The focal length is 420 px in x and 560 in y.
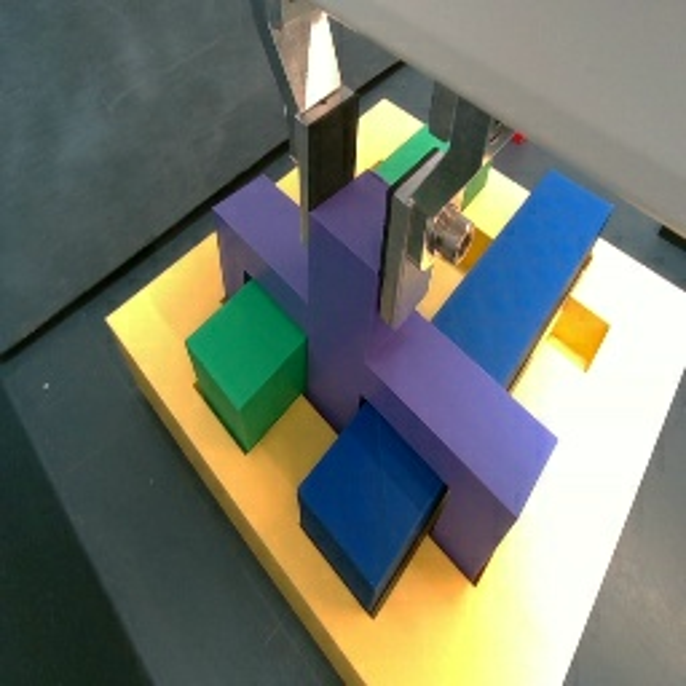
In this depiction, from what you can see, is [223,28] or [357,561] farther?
[223,28]

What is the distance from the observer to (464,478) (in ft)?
0.459

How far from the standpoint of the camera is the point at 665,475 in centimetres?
23.9

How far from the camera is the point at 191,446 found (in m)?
0.190

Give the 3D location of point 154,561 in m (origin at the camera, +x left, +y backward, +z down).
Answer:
(0.092, -0.211, 0.082)

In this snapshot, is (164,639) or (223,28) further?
(223,28)

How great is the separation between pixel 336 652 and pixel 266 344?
3.70 inches

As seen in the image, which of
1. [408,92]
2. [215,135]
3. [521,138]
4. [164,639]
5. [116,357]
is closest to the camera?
[164,639]

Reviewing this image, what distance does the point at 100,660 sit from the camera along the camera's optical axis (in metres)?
0.161

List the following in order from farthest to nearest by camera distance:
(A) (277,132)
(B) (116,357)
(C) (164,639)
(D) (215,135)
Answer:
(A) (277,132) → (D) (215,135) → (B) (116,357) → (C) (164,639)

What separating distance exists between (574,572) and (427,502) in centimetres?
6.8

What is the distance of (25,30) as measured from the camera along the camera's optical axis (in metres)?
0.266

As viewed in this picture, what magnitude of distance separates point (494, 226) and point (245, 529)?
19.1 cm

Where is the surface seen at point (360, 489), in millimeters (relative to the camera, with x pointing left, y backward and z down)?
(-9, -145, 37)

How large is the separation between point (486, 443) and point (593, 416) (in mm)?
86

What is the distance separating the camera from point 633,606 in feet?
0.675

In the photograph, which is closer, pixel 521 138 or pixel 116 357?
pixel 116 357

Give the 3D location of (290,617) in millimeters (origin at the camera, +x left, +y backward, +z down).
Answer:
(21, -200, 98)

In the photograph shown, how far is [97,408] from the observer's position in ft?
0.828

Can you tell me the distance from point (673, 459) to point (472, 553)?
172mm

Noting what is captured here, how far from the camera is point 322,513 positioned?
0.141 meters

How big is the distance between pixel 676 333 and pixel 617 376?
1.78 inches

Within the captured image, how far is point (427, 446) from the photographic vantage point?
14.7 centimetres
